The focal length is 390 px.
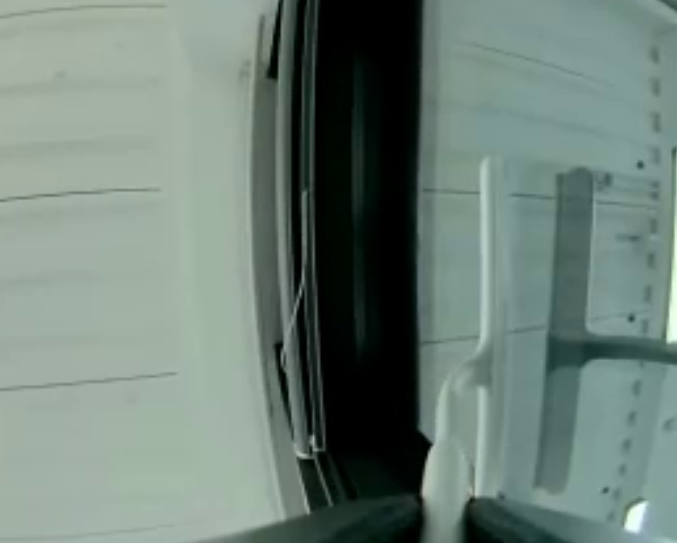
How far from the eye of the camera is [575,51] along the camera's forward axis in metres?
1.701

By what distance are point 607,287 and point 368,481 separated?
6.720 ft

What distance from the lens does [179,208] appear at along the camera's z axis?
148.1 centimetres

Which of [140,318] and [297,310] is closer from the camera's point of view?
[297,310]

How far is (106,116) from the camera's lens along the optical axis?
1.399 meters

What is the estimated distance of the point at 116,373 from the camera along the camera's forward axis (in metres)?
1.494

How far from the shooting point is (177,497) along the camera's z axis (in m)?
1.574

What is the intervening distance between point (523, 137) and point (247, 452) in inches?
71.80

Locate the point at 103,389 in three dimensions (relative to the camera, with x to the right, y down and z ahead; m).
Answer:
(-0.932, 0.433, 1.489)

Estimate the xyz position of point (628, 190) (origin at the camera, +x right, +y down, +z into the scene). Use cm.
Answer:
(162.6, -51.2, 187.5)

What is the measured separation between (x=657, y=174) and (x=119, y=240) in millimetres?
2803

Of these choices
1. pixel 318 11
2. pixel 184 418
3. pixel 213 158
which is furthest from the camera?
pixel 184 418

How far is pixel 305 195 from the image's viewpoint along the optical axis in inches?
21.01

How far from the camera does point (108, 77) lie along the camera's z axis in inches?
54.44

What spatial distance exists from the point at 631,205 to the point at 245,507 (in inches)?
100.04

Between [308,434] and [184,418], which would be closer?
[308,434]

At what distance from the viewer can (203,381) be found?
143.1 cm

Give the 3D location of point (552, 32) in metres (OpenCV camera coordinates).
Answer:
(0.997, -1.241, 1.662)

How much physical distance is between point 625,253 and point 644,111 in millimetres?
890

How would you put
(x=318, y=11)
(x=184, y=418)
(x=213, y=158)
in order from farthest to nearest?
(x=184, y=418) → (x=213, y=158) → (x=318, y=11)

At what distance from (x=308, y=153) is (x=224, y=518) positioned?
1.710 metres

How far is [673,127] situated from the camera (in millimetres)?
1852
